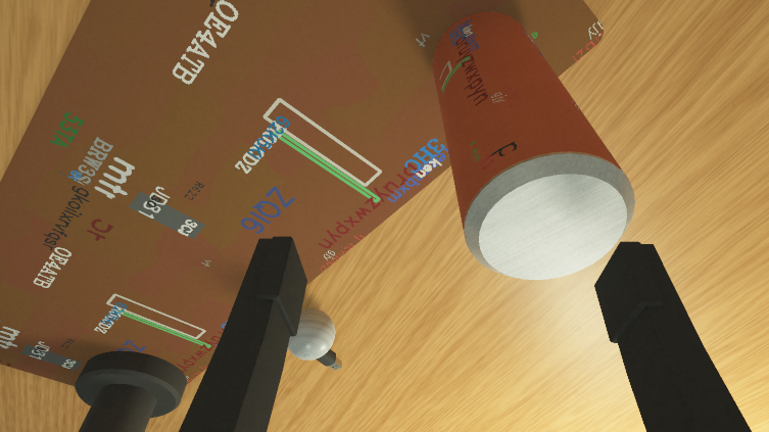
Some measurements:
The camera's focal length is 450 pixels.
sideways alignment to the plug (cm; count left as positive): +8.6
the can left/right from fingers (cm; use signs: + is left): -2.0
forward reach from the gripper tips to the can (cm): 2.0
forward gap from the fingertips along the approach axis to the ball (cm): 7.0
closest to end effector among the spot at 520,201 and the spot at 391,150: spot at 520,201
forward distance from the fingertips along the approach axis to the plug (cm): 7.9
camera range to the spot at 508,246 (cm): 14.1
